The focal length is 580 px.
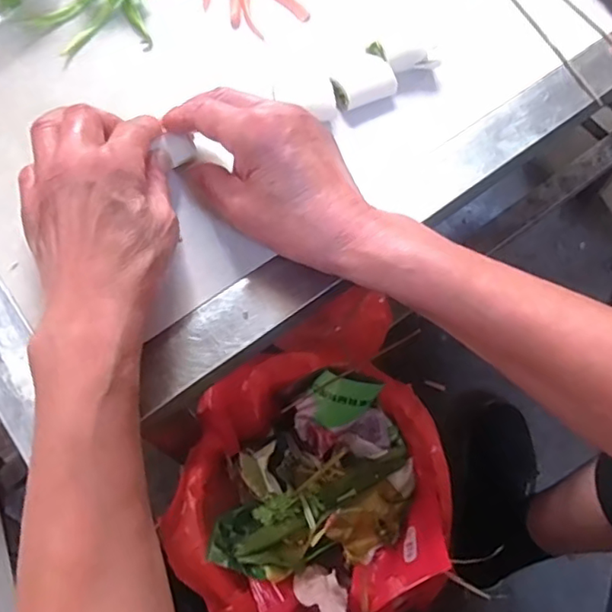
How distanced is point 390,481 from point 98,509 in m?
0.371

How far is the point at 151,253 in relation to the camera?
1.004ft

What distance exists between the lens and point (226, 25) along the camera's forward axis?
1.425 feet

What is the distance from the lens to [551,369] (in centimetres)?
28.4

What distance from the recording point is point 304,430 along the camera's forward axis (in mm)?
592

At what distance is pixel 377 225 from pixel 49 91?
0.844 ft

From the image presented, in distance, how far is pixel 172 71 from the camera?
1.369ft

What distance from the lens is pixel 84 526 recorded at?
0.262 metres

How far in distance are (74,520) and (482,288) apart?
22.0cm

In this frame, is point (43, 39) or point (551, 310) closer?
point (551, 310)

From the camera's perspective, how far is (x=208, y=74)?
1.364 ft

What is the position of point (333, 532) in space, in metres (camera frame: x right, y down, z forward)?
(0.025, 0.203, 0.520)

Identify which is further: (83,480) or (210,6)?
(210,6)

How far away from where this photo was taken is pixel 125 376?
28.7 cm

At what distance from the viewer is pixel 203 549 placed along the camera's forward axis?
0.527 meters

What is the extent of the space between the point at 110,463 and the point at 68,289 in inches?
3.46

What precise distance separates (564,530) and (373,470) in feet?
0.636

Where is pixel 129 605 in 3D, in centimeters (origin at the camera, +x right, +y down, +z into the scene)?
(-7.7, 13.1, 25.8)

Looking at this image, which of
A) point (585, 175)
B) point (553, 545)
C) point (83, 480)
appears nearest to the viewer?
point (83, 480)

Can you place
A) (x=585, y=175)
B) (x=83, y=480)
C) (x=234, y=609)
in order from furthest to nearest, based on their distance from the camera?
(x=585, y=175)
(x=234, y=609)
(x=83, y=480)

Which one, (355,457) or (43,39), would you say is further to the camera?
(355,457)

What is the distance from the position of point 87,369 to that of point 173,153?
157 mm

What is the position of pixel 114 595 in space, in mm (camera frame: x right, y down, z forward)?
(-83, 126, 256)
